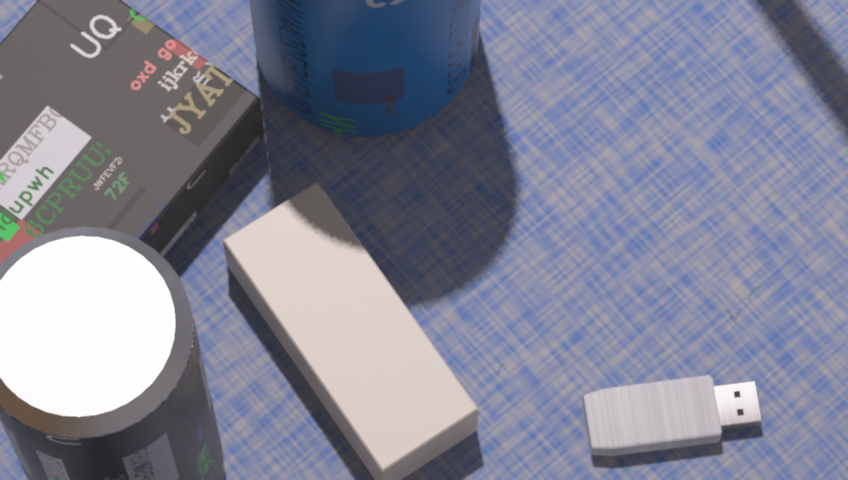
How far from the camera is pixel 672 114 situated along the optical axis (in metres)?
0.866

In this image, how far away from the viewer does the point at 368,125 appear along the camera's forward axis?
33.47 inches

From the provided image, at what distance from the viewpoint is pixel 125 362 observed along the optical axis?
69.9 centimetres

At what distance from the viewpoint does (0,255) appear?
81.9 cm

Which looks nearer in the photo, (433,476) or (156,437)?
(156,437)

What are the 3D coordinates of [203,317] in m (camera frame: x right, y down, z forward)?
(-0.063, 0.022, 0.844)

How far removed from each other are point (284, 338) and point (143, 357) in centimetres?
13.3

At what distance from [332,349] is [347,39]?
3.46 inches

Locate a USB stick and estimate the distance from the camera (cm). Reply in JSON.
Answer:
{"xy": [667, 414], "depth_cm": 82.6}

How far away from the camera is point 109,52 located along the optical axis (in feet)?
2.757

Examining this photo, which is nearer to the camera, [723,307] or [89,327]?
[89,327]

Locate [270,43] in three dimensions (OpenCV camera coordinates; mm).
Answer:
(-43, -55, 827)

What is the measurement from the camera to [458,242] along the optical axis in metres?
0.852

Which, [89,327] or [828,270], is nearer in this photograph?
[89,327]

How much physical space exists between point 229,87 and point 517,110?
0.288 ft

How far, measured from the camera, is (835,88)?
0.869 meters

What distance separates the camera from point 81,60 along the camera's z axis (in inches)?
33.05

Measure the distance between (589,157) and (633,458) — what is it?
91 millimetres
